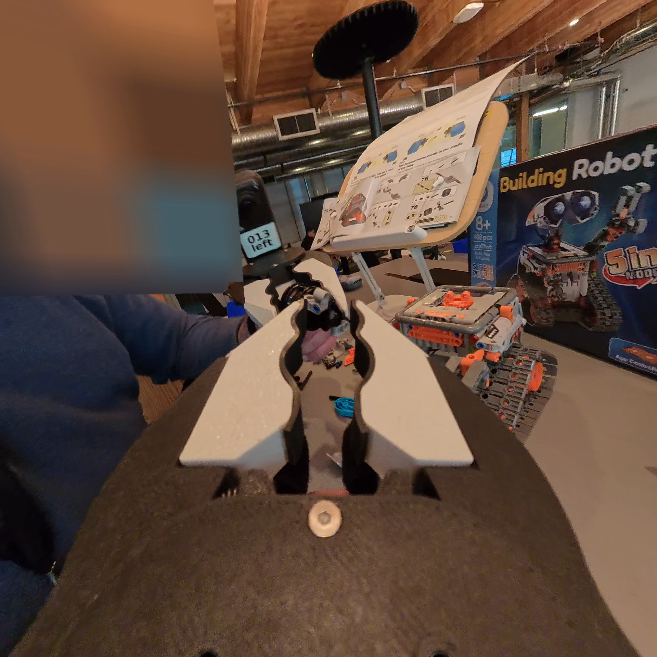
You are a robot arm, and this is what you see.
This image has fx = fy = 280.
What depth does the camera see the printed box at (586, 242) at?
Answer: 29.4 cm.
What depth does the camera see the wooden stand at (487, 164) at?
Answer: 38.6 cm.
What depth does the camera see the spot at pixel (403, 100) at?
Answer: 473.9 cm.
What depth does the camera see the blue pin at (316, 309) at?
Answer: 16.9 cm.
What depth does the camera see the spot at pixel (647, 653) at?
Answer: 13.3 cm.
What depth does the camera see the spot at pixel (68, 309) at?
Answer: 27.8 cm.
